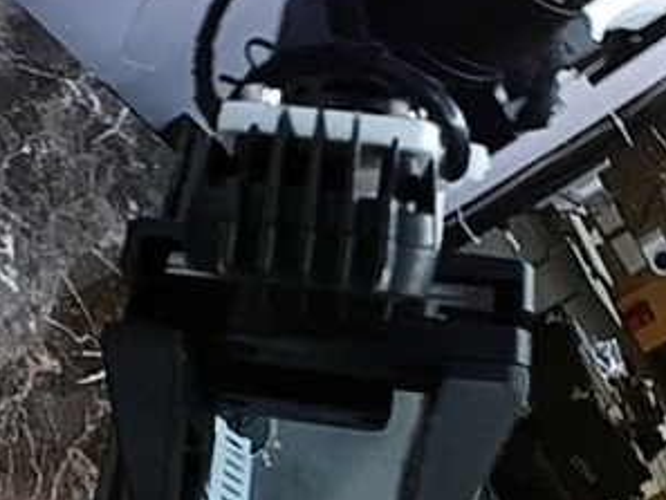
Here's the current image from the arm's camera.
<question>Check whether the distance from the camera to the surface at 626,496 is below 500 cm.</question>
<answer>Yes</answer>
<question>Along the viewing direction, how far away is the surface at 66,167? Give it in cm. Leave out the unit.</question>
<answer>55.4</answer>
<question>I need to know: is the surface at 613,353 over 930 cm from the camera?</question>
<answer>No</answer>
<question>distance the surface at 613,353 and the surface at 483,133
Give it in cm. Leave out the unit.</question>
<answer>410.2</answer>
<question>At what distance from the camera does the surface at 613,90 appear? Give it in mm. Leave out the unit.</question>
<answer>759</answer>
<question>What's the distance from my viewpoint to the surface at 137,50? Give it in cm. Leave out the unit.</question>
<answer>72.4</answer>
